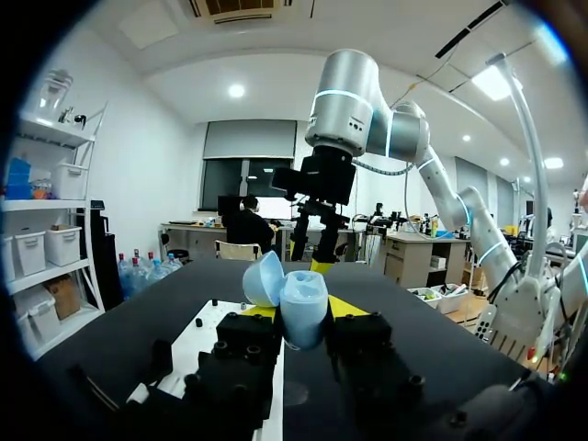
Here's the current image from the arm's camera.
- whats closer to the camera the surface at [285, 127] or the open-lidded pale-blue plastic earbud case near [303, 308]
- Should be the open-lidded pale-blue plastic earbud case near [303, 308].
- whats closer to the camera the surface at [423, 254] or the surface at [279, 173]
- Should be the surface at [279, 173].
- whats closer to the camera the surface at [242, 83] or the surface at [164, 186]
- Should be the surface at [242, 83].
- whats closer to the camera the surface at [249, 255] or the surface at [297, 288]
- Should be the surface at [297, 288].
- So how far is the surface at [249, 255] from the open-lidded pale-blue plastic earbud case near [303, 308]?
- Roughly 1.68 meters in a straight line.
